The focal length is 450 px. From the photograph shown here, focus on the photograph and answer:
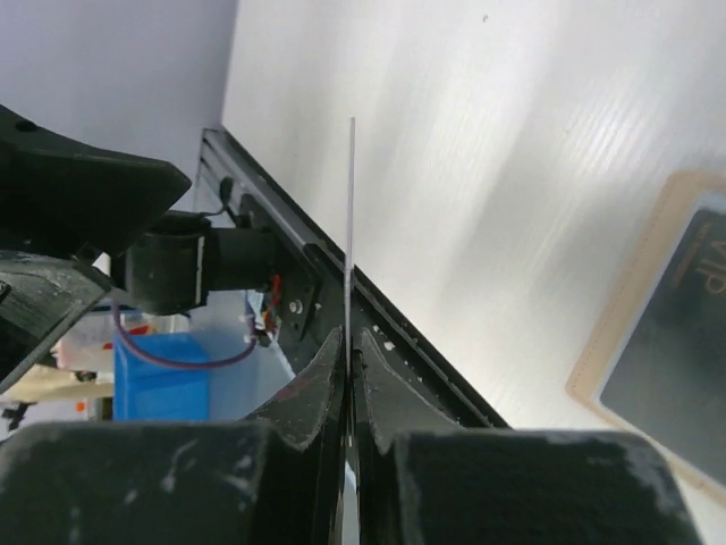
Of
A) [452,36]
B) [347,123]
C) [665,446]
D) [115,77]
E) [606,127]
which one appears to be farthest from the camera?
[115,77]

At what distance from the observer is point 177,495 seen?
30mm

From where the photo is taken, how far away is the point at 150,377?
24.23 inches

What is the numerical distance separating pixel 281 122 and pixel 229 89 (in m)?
0.176

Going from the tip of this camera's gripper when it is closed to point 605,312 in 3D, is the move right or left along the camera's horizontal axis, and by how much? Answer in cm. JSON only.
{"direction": "right", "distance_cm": 10.7}

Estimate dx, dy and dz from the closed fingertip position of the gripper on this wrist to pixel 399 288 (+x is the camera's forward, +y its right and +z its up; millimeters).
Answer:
(154, 29, 12)

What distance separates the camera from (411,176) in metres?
0.291

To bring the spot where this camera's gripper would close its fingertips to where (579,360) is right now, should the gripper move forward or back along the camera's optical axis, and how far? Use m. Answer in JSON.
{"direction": "forward", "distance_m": 0.049}

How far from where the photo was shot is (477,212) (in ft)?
0.807

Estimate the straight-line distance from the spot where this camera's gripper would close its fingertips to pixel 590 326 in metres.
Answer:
0.114

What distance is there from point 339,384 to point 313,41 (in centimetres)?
37.5

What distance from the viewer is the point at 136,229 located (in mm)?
202

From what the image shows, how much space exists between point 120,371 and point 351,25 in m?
0.596

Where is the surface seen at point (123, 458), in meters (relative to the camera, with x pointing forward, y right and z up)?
(0.032, -0.017, -0.013)

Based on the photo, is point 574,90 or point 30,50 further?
point 30,50

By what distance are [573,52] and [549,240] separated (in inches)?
3.33

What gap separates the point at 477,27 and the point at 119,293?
1.082ft

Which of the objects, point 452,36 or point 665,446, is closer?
point 665,446

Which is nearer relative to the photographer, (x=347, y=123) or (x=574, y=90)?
(x=574, y=90)

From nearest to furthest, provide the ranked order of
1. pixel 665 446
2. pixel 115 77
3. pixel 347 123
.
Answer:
pixel 665 446 < pixel 347 123 < pixel 115 77

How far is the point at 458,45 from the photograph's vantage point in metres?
0.253

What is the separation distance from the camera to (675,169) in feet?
0.547

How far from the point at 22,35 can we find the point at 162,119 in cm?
17.1

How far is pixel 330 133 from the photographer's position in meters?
0.371

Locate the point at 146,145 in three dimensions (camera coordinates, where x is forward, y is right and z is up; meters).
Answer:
(0.637, -0.312, 0.188)

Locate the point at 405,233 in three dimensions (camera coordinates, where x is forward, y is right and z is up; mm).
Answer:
(297, 28, 29)

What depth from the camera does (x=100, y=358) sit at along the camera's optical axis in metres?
0.884
